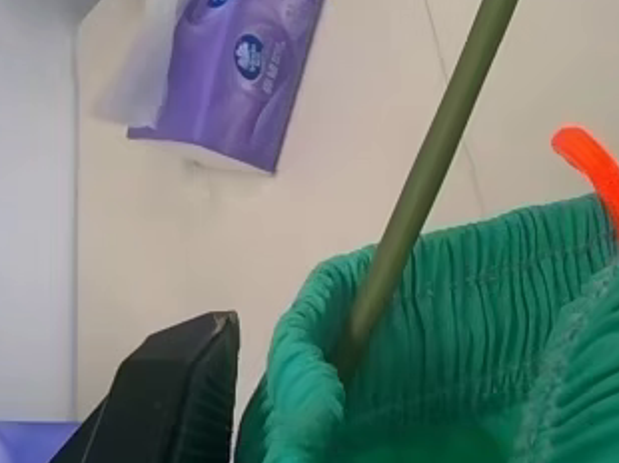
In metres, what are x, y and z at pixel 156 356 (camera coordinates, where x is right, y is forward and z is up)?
(-0.015, 0.078, -0.012)

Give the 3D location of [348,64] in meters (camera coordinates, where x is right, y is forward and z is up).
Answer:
(0.022, 0.450, 0.094)

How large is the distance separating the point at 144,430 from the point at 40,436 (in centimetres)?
38.4

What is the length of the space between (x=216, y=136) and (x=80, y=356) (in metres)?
0.28

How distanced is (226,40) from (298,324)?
1.275ft

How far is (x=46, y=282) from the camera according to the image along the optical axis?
636 mm

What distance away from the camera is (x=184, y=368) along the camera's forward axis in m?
0.07

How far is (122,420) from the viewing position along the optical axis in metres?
0.07

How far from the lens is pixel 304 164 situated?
1.510ft

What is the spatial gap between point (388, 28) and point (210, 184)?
0.580 ft

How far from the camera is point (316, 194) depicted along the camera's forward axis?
44.4 cm

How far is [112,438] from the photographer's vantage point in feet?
0.22

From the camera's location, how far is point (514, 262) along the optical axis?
0.11 meters

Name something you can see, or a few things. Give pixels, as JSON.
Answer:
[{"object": "waistband", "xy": [498, 448]}]

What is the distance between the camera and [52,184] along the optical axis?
685 millimetres

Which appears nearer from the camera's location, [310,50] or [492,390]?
[492,390]

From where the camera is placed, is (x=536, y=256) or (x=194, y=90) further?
(x=194, y=90)
